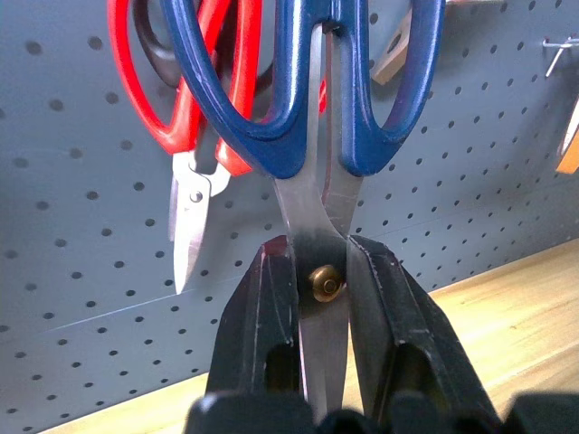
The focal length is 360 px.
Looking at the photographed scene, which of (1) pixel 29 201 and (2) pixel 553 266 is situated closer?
(1) pixel 29 201

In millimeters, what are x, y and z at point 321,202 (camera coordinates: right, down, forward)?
(8, -4, 91)

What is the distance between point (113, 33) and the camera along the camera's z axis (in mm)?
145

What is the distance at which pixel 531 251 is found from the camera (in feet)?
1.288

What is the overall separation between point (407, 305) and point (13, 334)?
0.824ft

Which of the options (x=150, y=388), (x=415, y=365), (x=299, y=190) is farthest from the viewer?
(x=150, y=388)

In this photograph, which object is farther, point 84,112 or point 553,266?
point 553,266

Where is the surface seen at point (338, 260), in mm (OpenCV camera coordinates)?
(14, 11, 98)

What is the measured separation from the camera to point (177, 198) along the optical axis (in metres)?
0.182

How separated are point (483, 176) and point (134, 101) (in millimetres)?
274

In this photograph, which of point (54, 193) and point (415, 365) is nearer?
point (415, 365)

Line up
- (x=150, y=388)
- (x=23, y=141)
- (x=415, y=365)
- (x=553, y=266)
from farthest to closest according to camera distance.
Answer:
(x=553, y=266)
(x=150, y=388)
(x=23, y=141)
(x=415, y=365)

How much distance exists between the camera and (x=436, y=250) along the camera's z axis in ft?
1.076

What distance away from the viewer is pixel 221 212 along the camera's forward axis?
0.732 feet

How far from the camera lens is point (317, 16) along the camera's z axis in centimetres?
7.9

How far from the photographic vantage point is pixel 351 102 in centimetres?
8.6

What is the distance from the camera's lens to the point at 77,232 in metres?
0.200

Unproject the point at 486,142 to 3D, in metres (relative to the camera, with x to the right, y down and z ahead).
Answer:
(0.156, -0.061, 0.280)

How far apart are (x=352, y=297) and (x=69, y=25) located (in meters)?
0.163

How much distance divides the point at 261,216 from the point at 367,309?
163 mm

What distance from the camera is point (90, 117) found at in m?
0.172

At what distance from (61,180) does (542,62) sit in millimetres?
327

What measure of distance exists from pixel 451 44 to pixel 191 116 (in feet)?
0.571
